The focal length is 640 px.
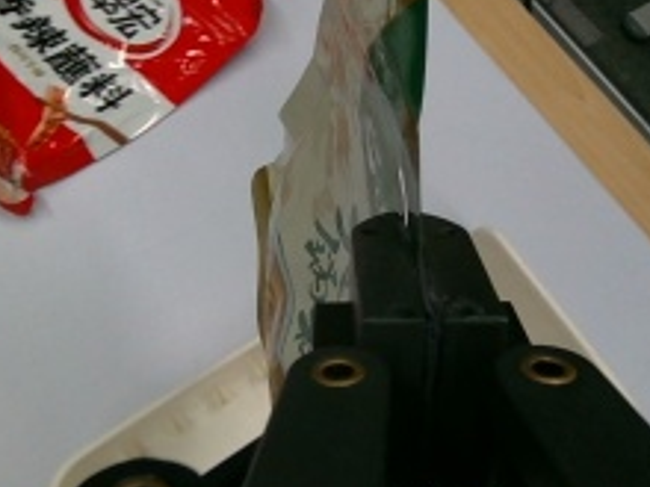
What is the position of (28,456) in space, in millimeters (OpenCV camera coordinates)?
(-145, 104, 321)

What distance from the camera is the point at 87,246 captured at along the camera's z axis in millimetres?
361

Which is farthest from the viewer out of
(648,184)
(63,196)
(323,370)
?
(648,184)

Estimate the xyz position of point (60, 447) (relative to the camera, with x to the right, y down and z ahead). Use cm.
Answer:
(-13.0, 10.1, 32.5)

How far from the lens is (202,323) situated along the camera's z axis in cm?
35.6

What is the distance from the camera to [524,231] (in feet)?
1.339

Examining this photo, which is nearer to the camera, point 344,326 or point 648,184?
point 344,326

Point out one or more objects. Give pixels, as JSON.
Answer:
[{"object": "pouch", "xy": [353, 163]}]

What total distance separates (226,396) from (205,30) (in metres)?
0.229

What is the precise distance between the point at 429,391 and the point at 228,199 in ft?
1.029

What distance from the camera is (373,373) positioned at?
0.236 feet

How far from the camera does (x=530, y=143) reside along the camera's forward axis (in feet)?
1.416

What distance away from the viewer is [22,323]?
1.121 ft

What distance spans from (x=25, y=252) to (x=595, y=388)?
13.54 inches

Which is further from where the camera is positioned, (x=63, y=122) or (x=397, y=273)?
(x=63, y=122)

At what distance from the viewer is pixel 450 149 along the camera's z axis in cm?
42.0

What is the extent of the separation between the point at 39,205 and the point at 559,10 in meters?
1.309

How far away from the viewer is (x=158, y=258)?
14.37 inches
